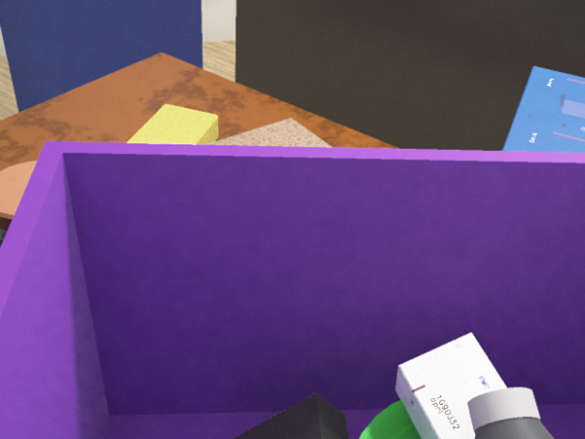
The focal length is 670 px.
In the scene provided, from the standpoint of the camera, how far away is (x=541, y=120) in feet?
1.579

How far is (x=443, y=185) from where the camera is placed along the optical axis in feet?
1.200

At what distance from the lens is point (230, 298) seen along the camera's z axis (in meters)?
0.408

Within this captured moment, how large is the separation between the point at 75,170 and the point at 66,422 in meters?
0.131

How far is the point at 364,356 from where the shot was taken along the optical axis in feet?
1.478

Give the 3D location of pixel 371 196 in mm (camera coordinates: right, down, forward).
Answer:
(43, -13, 367)

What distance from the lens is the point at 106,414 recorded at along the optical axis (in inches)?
18.16

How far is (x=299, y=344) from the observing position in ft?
1.438

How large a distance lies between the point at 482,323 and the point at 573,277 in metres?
0.065

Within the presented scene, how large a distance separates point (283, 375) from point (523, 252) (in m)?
0.178

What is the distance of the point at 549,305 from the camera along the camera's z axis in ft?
1.416

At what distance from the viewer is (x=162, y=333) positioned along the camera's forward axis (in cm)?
42.3

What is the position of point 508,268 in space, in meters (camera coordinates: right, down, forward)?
(0.133, 0.030, 0.408)

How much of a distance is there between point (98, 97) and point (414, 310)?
0.558 m

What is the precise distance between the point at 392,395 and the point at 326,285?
0.124 m

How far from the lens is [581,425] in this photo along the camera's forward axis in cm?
48.6

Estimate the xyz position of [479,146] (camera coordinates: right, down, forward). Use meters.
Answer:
(0.261, -0.102, 0.926)
